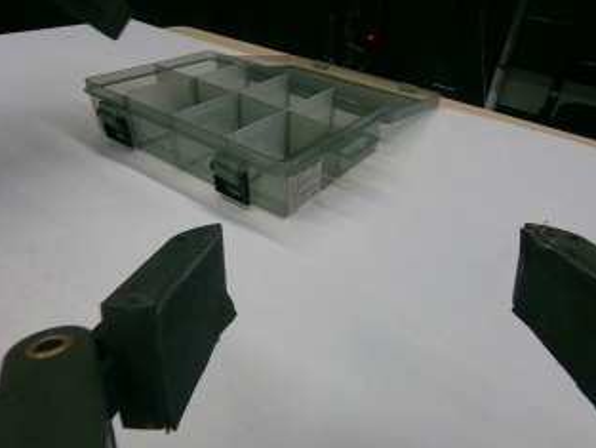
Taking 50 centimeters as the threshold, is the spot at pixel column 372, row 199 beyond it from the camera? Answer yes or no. no
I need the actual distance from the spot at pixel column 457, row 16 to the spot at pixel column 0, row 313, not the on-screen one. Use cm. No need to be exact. about 185 centimeters
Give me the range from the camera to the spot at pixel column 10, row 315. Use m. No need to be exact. about 0.20 meters
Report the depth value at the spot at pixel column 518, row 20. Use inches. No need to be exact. about 54 inches
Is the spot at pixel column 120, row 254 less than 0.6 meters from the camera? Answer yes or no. yes
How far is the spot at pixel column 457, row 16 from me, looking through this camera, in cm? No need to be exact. about 162 centimeters
